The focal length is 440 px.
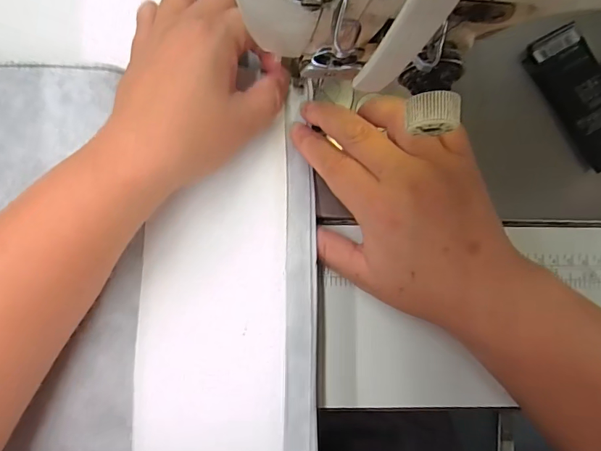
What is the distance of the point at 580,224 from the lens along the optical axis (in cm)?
31.5

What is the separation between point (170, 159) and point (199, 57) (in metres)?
0.055

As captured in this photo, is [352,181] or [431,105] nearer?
[431,105]

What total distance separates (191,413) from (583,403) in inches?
8.49

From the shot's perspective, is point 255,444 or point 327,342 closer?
point 255,444

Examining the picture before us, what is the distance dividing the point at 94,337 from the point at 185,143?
124mm

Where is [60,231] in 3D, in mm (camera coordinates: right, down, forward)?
(-114, 3, 201)

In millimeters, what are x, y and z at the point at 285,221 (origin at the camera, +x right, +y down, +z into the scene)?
(-10, -2, 273)

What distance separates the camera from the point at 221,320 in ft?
0.835

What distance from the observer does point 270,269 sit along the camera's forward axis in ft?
0.871

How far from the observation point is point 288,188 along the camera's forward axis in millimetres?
280

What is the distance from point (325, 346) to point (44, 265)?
0.172 meters

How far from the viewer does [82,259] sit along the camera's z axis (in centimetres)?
20.6

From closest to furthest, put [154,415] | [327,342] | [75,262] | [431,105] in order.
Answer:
1. [431,105]
2. [75,262]
3. [154,415]
4. [327,342]

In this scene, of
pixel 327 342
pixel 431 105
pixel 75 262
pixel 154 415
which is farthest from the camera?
pixel 327 342

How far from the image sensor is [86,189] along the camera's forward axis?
0.208 meters

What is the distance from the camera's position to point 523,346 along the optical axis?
0.240 meters

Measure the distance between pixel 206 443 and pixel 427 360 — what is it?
0.147 metres

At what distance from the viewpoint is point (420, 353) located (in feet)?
0.946

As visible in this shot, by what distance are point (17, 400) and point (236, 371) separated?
0.114 m

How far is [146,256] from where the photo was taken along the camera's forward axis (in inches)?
10.19

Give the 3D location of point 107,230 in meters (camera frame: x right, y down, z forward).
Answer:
(-0.095, 0.002, 0.212)

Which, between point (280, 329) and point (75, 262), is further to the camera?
point (280, 329)
